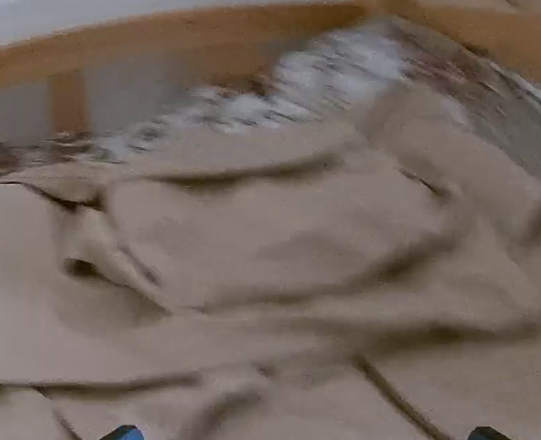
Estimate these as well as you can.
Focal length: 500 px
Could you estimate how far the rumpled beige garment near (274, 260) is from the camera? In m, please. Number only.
0.400
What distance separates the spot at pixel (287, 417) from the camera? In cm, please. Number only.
26.5
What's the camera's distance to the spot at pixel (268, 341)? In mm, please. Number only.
326
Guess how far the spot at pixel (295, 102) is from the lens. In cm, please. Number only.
60.1
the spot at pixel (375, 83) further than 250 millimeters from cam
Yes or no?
yes
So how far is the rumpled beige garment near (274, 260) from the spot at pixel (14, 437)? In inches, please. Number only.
9.4
